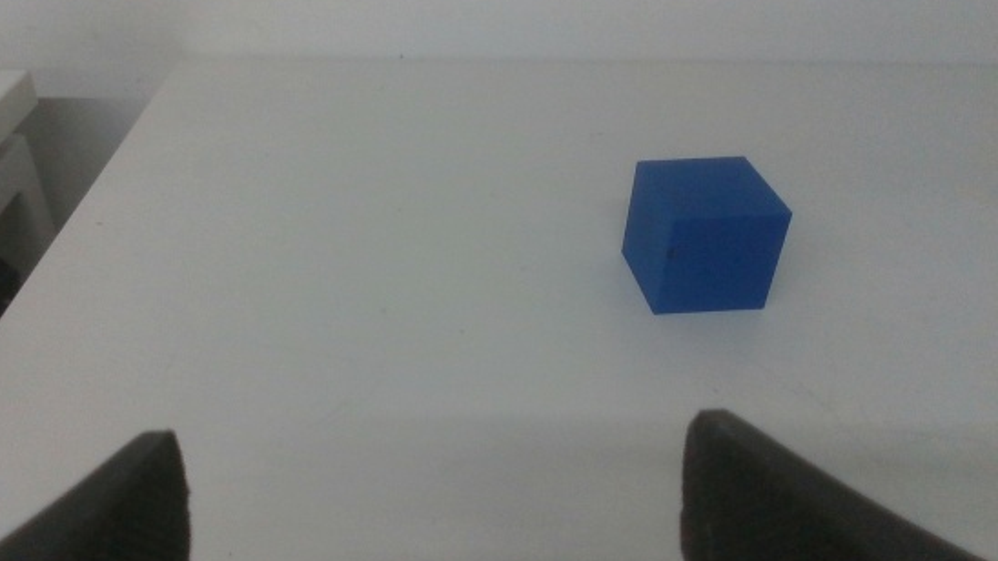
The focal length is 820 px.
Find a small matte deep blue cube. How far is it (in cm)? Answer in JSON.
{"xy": [709, 217], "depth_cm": 33.6}
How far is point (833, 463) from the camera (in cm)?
29.5
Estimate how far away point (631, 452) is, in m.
0.301
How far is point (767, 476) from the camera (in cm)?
9.4
